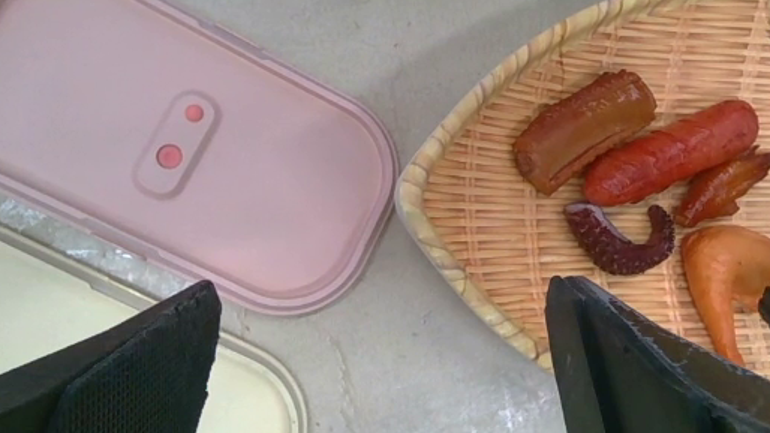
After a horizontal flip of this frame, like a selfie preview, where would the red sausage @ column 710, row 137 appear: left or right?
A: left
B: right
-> A
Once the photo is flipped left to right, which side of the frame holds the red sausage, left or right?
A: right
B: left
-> B
